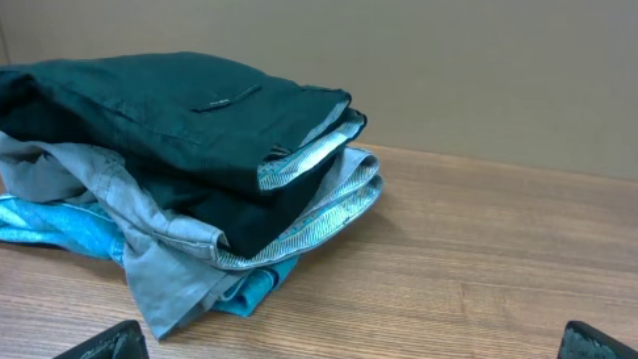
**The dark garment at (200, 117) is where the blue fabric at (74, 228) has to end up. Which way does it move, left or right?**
right

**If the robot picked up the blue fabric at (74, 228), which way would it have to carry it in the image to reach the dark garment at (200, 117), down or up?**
up

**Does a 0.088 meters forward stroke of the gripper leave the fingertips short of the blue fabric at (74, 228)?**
Yep.

